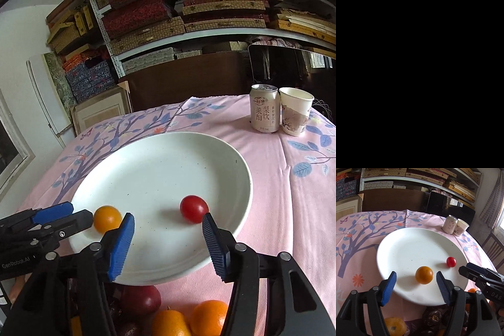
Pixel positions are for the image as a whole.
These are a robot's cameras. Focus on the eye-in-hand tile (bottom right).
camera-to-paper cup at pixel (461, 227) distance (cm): 36
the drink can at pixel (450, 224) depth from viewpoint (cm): 35
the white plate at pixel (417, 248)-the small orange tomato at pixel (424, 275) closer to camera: small orange tomato
